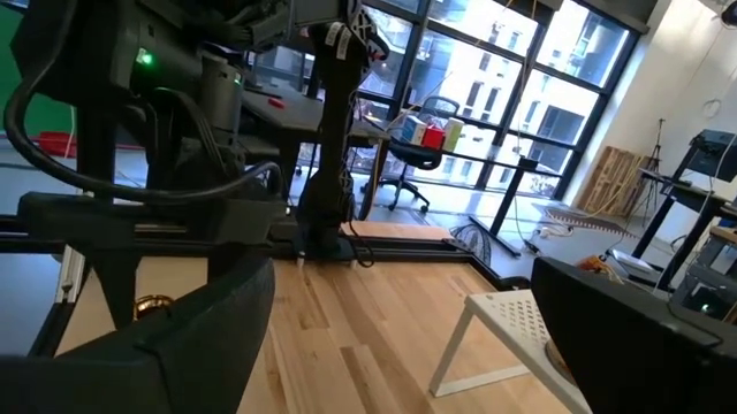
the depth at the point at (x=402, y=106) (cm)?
It's roughly 398.9 cm from the lens.

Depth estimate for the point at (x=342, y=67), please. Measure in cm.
It's 51.1 cm away.

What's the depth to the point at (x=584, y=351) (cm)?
Somewhere near 8.5 cm.

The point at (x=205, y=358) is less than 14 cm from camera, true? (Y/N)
Y

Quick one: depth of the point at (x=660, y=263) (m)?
That's 3.447 m.

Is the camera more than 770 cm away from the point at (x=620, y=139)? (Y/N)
N

